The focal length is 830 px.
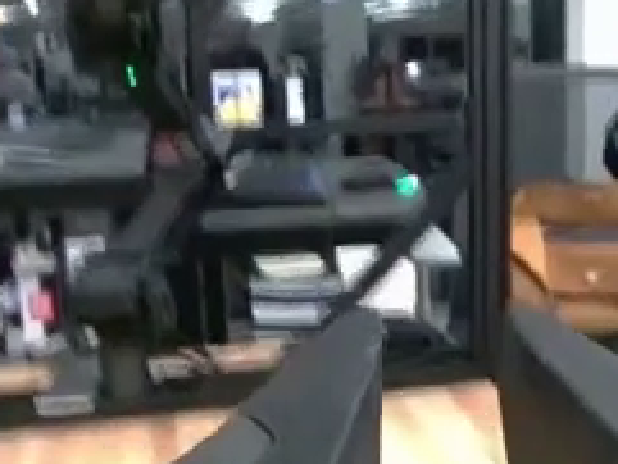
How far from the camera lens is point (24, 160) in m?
1.203

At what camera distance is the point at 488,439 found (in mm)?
738

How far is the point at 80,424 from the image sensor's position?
0.789 metres

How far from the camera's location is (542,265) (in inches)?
70.09

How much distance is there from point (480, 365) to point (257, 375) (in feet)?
0.754

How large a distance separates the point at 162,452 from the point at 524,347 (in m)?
0.681

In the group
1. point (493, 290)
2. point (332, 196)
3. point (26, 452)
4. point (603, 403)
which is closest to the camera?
point (603, 403)

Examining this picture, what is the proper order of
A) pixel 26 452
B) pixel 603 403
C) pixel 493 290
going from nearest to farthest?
pixel 603 403
pixel 26 452
pixel 493 290

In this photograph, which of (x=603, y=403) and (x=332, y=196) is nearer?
(x=603, y=403)

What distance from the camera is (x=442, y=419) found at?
2.578ft

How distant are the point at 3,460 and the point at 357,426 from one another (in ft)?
2.380

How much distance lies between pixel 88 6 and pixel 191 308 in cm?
68.2

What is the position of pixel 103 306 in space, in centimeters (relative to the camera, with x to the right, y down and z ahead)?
(-18.6, 6.7, 76.9)

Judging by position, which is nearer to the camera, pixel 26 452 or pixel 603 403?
pixel 603 403

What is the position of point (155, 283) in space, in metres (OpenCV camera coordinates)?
(-0.144, 0.048, 0.796)

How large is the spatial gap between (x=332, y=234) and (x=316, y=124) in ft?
9.873

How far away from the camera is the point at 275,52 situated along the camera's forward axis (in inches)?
163.59

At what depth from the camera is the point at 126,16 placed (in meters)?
0.650

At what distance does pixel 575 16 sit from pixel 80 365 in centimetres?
308.8

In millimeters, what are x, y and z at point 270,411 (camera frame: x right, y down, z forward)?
(-3, 16, 76)

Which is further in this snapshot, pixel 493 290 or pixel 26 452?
pixel 493 290

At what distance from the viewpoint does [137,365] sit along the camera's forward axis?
80.3 centimetres

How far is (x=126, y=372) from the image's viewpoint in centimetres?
80.3
